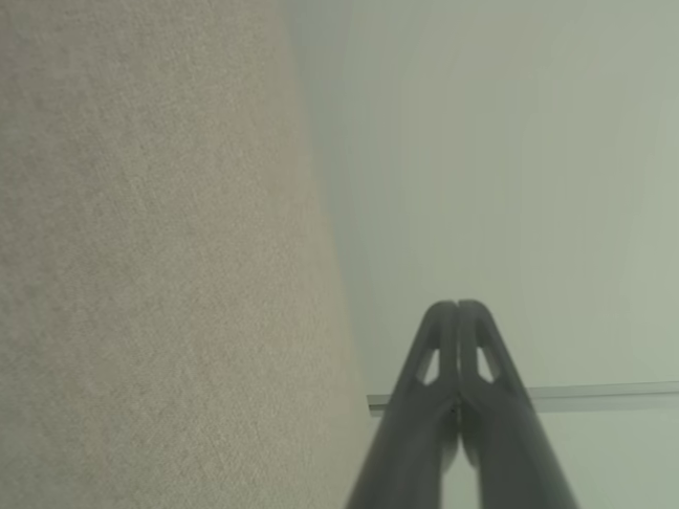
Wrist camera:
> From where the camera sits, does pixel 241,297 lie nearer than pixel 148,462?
no
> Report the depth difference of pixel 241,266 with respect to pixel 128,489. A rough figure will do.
87 millimeters
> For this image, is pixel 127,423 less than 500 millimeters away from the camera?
yes
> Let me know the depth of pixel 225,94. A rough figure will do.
299 millimeters
